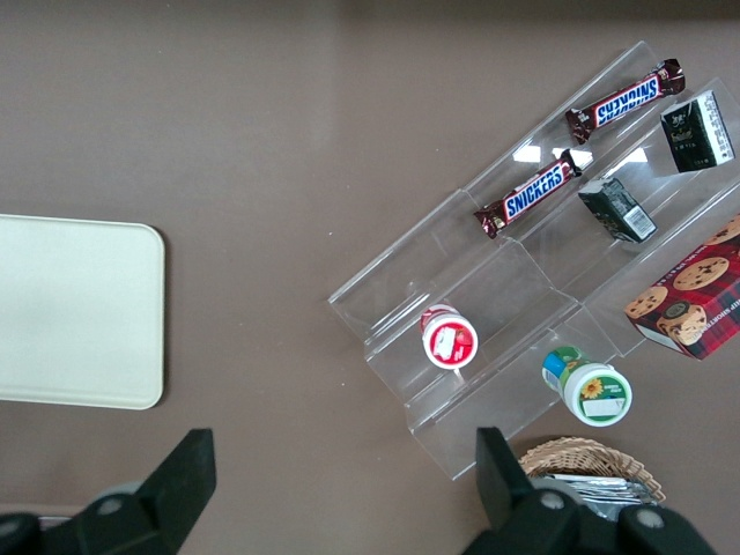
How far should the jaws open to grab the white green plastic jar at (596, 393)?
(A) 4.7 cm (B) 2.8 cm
A
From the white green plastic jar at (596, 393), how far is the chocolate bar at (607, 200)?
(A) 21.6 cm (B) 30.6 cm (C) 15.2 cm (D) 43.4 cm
A
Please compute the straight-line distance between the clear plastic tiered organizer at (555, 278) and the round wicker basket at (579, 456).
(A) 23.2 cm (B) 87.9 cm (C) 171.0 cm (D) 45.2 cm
A
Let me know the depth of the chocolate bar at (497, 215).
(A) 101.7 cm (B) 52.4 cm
B
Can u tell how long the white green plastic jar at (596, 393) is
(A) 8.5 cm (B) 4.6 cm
A
